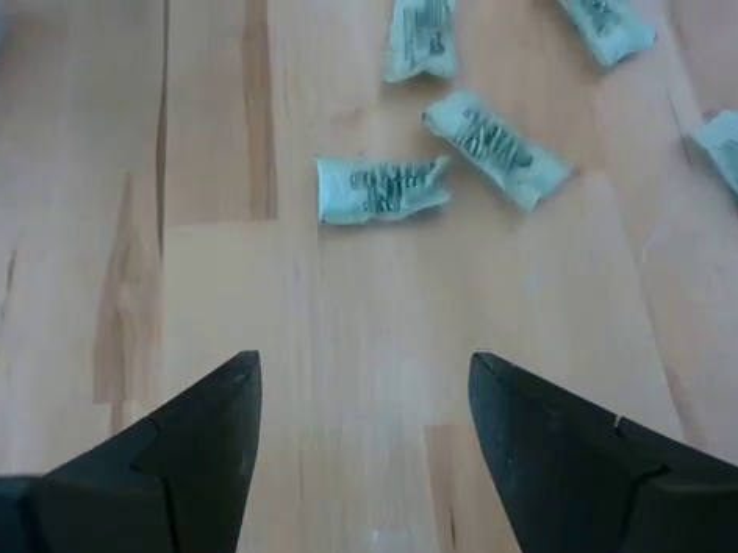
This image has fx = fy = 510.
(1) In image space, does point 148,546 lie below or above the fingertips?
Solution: below
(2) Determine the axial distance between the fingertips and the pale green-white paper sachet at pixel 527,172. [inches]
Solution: 3.9
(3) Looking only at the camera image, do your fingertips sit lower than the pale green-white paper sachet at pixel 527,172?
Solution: yes
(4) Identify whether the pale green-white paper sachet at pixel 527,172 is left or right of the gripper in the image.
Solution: right
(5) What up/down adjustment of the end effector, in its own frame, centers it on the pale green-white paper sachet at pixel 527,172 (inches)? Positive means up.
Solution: +1.2
